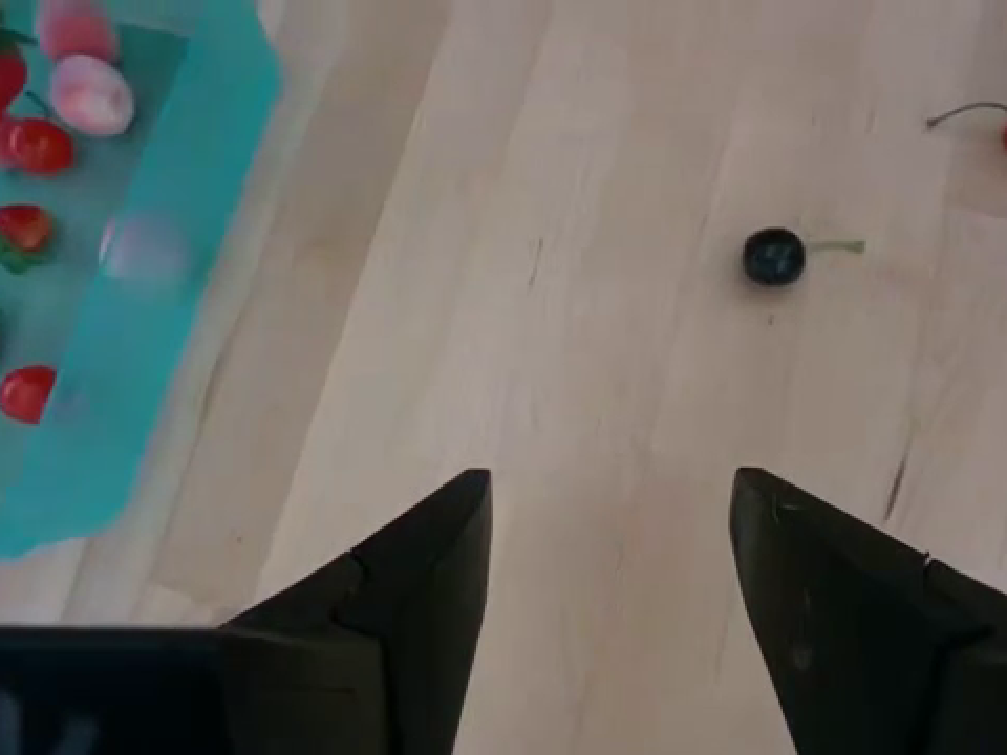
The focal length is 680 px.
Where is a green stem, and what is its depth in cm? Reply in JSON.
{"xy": [934, 122], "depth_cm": 29.6}
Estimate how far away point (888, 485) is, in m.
0.272
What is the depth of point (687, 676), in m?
0.265
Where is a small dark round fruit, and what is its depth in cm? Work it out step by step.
Location: (775, 250)
Edge pixels: (743, 256), (804, 256)
Size in the image = 804 - 743 = 61 px
True size ≈ 2.4 cm
Depth = focal length * true size / size in the image = 680 * 2.4 / 61 = 26.8 cm
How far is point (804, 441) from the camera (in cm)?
27.7
